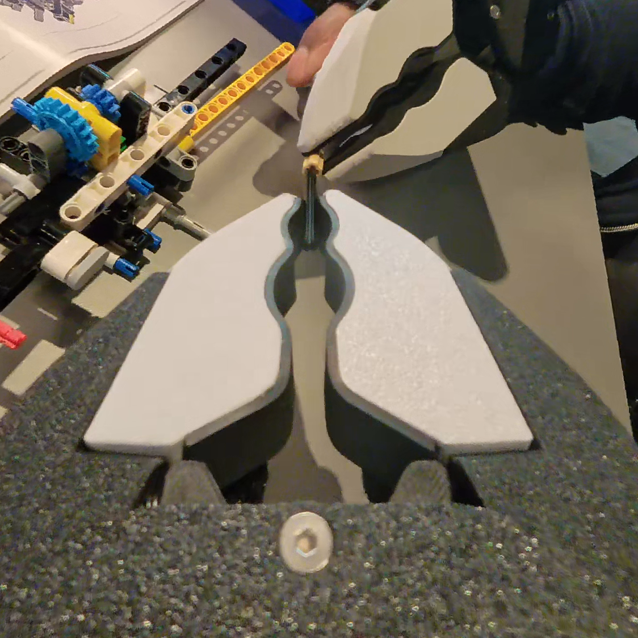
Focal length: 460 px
### Need the closer of pixel 267,147 and pixel 500,616 to the camera.
1: pixel 500,616
2: pixel 267,147
1: pixel 500,616

### What's the distance to pixel 588,454 from the camera position?
1: 13.2 cm
2: 6.8 cm
2: 6.8 cm

### Measure the straight-line distance from pixel 500,616 to pixel 267,147.
1: 22.2 cm
2: 35.1 cm
1: 22.2 cm

### Next: pixel 282,70 or pixel 340,77, which is closer to the camera?
1: pixel 282,70
2: pixel 340,77
2: pixel 340,77

### Quick one: depth of pixel 499,82?
1: 39.6 cm
2: 179.1 cm
3: 84.2 cm
4: 18.6 cm
4: 18.6 cm

### the depth at pixel 296,371?
1: 32.9 cm
2: 19.4 cm
2: 19.4 cm

